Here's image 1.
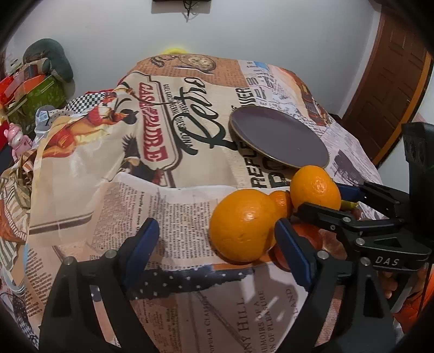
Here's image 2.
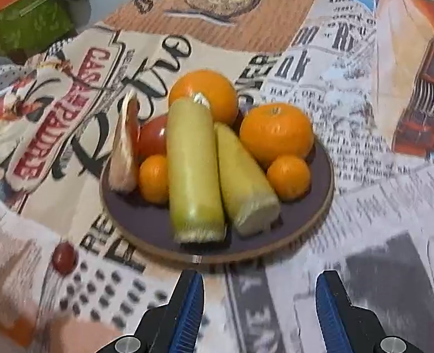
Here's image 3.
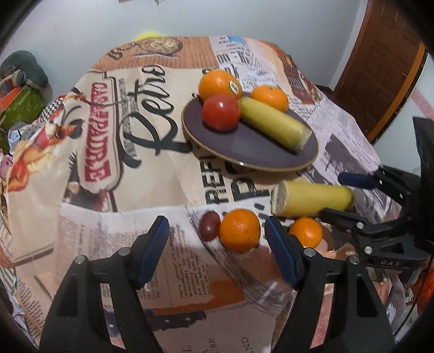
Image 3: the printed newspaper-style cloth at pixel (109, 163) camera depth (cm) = 18
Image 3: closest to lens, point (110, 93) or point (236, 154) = point (236, 154)
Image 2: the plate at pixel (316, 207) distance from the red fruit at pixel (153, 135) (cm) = 14
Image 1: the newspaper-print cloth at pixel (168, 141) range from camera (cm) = 24
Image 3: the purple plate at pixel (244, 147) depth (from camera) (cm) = 20
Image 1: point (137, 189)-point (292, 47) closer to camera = point (137, 189)
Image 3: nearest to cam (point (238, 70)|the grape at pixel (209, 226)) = grape at pixel (209, 226)
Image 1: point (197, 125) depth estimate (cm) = 28
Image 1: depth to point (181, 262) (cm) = 14
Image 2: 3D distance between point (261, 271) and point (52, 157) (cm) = 26
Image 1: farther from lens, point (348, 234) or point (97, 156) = point (97, 156)
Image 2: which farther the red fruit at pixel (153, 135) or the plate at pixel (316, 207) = red fruit
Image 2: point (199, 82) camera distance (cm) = 31
